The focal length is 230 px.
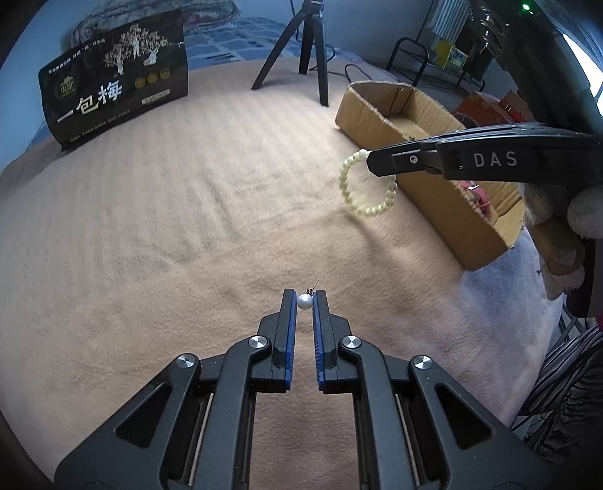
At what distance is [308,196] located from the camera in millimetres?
216

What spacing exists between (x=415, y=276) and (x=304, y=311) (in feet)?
0.35

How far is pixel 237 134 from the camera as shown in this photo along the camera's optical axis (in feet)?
0.81

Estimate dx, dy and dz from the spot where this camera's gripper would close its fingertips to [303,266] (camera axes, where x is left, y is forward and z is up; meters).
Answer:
(-0.001, 0.049, 0.013)

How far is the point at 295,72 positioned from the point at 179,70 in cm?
23.1

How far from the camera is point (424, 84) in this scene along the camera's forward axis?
5.022 feet

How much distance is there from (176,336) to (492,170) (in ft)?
0.66

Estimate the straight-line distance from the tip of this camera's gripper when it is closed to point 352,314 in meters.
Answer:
0.06

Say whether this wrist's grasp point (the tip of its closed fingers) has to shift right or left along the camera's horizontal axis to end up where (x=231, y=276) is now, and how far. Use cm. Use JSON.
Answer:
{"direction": "left", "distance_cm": 5.3}

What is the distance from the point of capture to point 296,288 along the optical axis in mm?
170

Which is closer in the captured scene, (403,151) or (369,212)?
(403,151)

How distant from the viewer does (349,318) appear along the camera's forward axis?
16.6cm

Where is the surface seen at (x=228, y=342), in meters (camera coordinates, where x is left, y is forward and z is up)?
(0.050, 0.142, -0.071)

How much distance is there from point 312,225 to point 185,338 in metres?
0.14

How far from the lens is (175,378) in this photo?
0.06 m

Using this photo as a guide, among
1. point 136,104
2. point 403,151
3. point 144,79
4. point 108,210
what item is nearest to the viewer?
point 403,151

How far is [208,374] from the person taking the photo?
65 mm

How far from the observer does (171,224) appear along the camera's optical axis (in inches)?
6.97

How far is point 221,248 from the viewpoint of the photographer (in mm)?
175

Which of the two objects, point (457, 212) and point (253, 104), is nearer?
point (457, 212)

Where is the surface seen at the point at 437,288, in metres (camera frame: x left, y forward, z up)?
(-0.129, 0.191, -0.048)

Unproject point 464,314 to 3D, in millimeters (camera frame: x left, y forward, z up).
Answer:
(-161, 181, -77)

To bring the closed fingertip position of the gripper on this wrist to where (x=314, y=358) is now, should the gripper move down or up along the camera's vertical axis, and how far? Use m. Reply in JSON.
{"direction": "down", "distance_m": 0.050}

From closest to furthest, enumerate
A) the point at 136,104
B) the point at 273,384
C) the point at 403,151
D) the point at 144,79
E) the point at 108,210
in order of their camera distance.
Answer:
the point at 273,384
the point at 403,151
the point at 108,210
the point at 144,79
the point at 136,104

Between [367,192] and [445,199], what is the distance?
82 mm

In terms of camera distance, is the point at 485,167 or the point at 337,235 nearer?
the point at 485,167

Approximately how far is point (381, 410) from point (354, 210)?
18.6 centimetres
